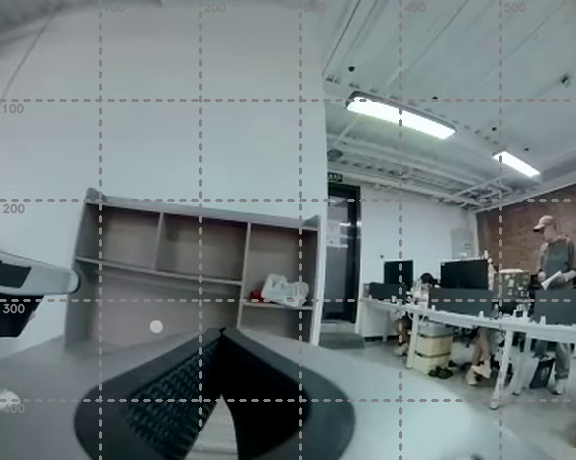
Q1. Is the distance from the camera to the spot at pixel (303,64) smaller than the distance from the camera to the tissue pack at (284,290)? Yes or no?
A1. no

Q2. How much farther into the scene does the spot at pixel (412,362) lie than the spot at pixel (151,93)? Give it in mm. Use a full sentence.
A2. Compared with the spot at pixel (151,93), the spot at pixel (412,362) is farther from the lens by 1819 millimeters.

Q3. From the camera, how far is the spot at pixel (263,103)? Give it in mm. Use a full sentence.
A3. The z-distance from the camera to the spot at pixel (263,103) is 1010 millimeters.

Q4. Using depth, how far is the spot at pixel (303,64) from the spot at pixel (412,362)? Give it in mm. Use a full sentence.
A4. In the real scene, the spot at pixel (303,64) and the spot at pixel (412,362) are separated by 3349 millimeters, point to point.

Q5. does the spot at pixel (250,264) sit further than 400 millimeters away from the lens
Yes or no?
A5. yes

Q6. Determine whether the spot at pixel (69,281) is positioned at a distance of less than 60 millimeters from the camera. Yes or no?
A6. no

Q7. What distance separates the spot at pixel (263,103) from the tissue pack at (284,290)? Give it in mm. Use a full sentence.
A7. The tissue pack at (284,290) lies at a distance from the spot at pixel (263,103) of about 845 millimeters.

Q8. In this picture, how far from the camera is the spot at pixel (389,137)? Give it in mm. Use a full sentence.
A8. The distance from the camera to the spot at pixel (389,137) is 2892 millimeters.

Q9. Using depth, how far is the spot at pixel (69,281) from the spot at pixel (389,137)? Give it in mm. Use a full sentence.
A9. The estimated distance from the spot at pixel (389,137) to the spot at pixel (69,281) is 3388 millimeters.

